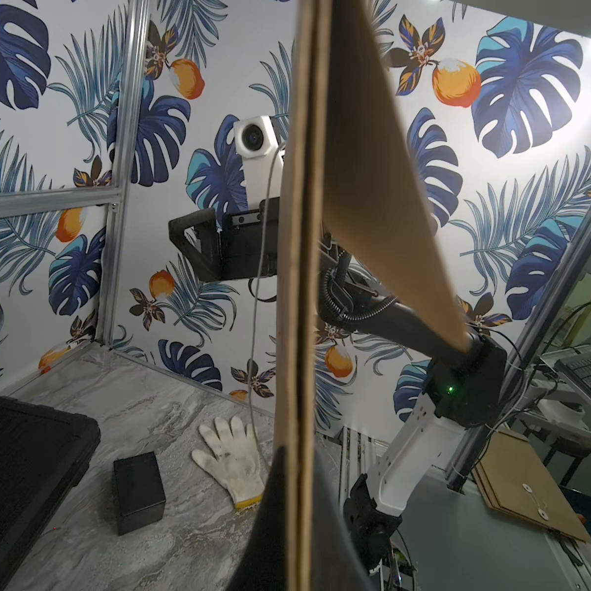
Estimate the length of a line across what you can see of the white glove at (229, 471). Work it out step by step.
Real size ~ 20.5 cm
Endpoints: (216, 417), (238, 509)
Apparent size = sqrt((238 - 216)**2 + (509 - 417)**2) = 95 px
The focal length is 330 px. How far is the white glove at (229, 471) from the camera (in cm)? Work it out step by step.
Depth = focal length * real size / apparent size = 330 * 20.5 / 95 = 71.2 cm
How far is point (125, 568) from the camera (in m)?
0.496
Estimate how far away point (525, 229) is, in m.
0.683
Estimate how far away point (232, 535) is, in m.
0.583
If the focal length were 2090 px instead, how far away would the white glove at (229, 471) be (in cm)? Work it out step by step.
Depth = focal length * real size / apparent size = 2090 * 20.5 / 95 = 451.0 cm
